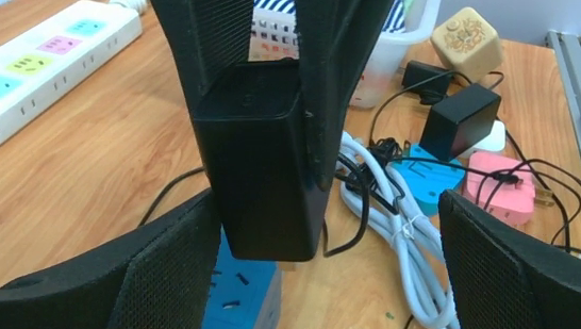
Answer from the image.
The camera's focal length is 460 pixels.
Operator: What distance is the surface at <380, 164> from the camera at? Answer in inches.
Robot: 14.0in
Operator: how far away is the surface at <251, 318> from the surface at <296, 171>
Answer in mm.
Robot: 113mm
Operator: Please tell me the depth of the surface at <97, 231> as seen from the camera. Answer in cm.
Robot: 34.8cm
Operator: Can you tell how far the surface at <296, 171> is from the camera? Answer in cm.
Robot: 11.6cm
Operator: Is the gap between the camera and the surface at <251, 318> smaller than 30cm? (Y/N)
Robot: Y
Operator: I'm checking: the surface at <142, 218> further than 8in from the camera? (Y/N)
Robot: Y
